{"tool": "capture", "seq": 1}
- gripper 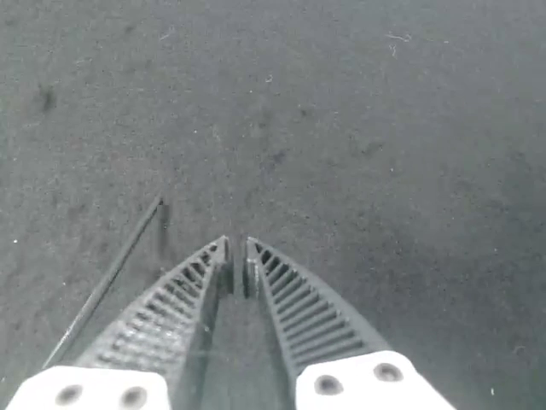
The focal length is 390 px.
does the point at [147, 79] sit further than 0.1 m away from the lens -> Yes
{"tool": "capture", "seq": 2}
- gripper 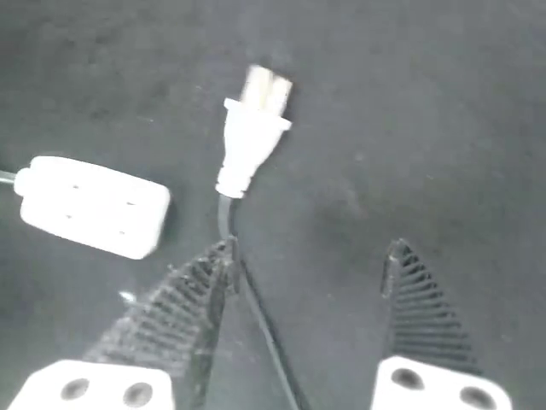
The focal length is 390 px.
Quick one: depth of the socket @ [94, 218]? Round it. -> Approximately 0.16 m
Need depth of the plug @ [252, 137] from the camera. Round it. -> Approximately 0.16 m
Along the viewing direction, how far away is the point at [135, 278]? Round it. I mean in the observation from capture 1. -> Approximately 0.21 m
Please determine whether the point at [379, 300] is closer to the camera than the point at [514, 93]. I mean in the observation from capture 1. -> Yes
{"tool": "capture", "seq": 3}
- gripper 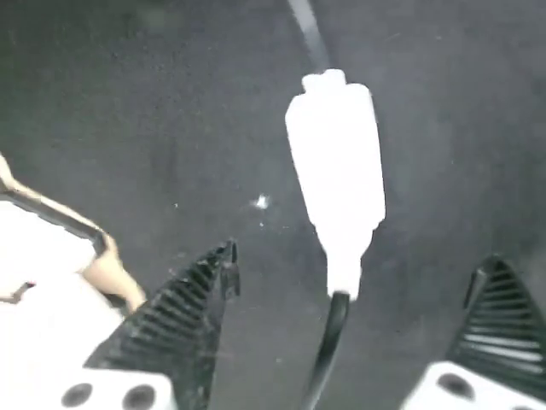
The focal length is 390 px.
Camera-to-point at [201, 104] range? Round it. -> Approximately 0.16 m
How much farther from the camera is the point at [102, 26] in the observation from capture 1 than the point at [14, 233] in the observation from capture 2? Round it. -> 0.15 m
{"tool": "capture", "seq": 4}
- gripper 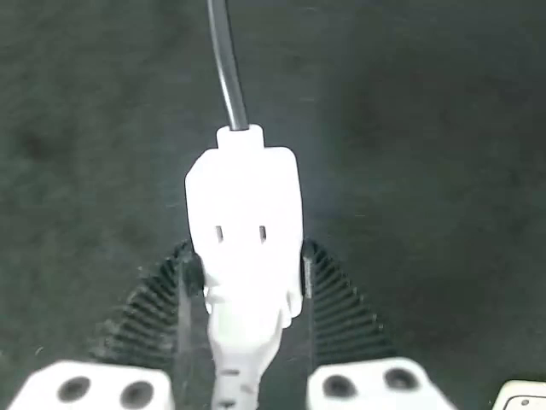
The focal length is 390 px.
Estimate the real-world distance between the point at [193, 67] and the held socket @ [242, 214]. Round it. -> Approximately 0.09 m
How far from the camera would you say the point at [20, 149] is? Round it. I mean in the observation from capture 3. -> Approximately 0.18 m
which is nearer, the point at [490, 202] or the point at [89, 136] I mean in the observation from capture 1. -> The point at [490, 202]
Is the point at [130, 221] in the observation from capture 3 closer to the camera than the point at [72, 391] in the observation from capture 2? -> No
